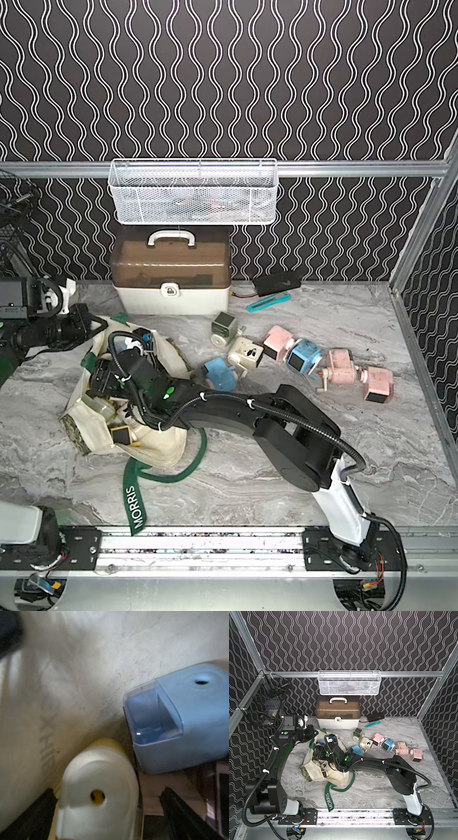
From the camera, how far is the spot at pixel <100, 684>, in millimetres?
99 mm.
What distance separates the spot at pixel <117, 632> from the spot at pixel <228, 682>, in millimetres?
76 mm.
Compute the norm of the vector from the spot at pixel <116, 669> to the spot at pixel <100, 684>. I need it in millimetres.
16 mm.
